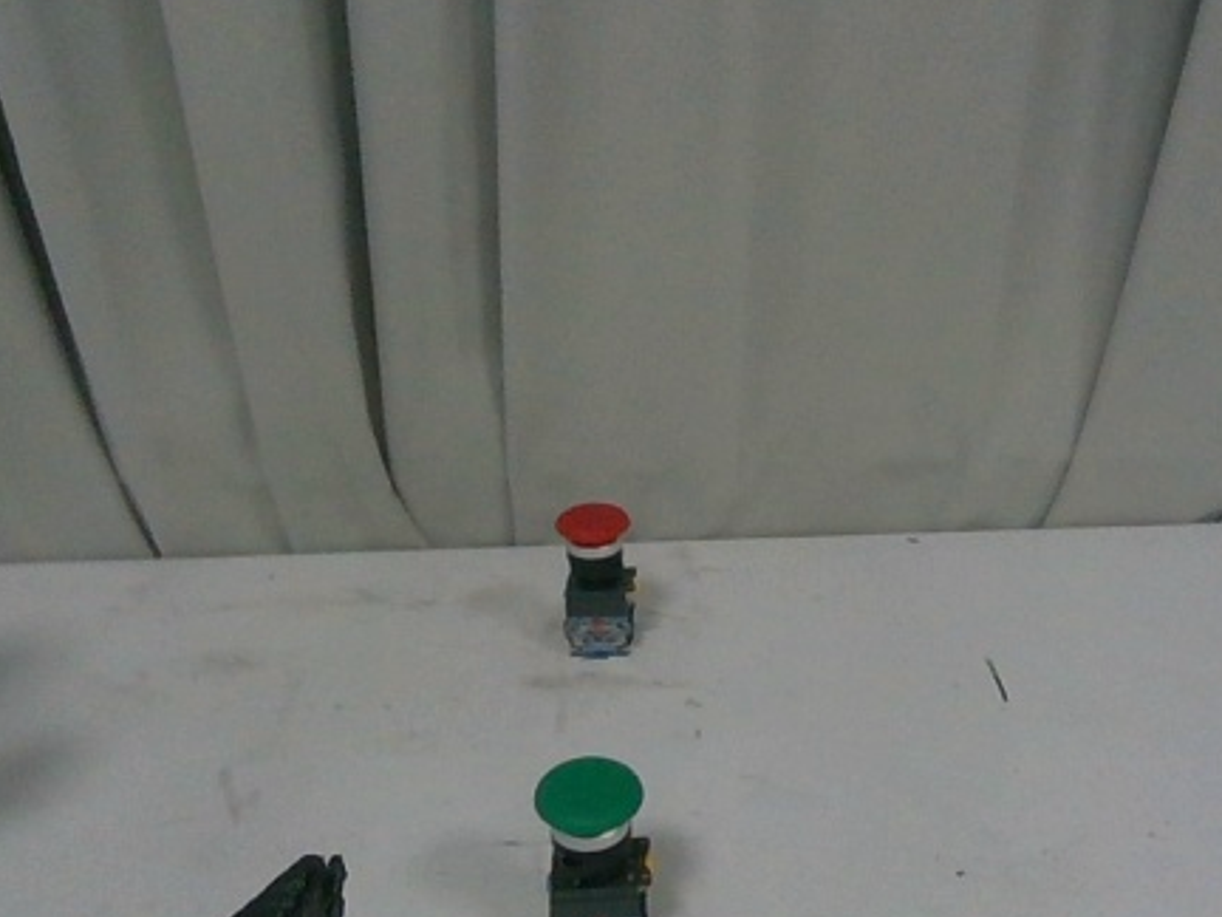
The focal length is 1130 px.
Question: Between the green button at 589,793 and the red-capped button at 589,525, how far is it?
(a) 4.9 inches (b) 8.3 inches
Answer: (b) 8.3 inches

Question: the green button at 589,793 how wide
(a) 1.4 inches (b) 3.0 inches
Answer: (a) 1.4 inches

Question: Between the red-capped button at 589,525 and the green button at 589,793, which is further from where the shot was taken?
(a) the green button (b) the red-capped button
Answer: (b) the red-capped button

